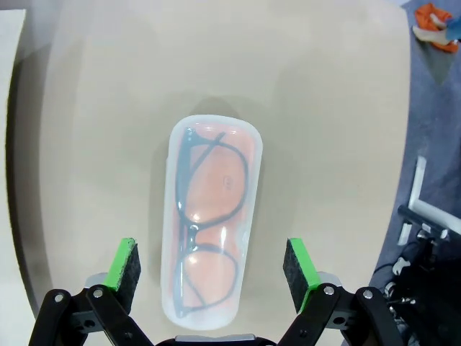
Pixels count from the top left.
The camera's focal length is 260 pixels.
<question>Please work out how wide the pink case is.</question>
<answer>6.9 cm</answer>
<question>How far does the camera sit from the pink case?</question>
<answer>19.8 cm</answer>
